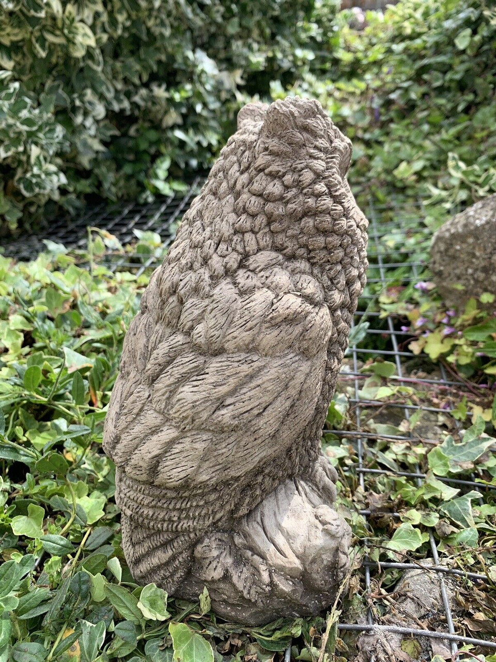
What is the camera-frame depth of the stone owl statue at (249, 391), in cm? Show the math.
Edges: (252, 103), (222, 617)
Real size across the view ≈ 32.9 cm
Apparent size = sqrt((252 - 222)^2 + (617 - 103)^2) = 515 px
Focal length ≈ 500 px
Depth = focal length * real size / apparent size = 500 * 32.9 / 515 = 31.9 cm
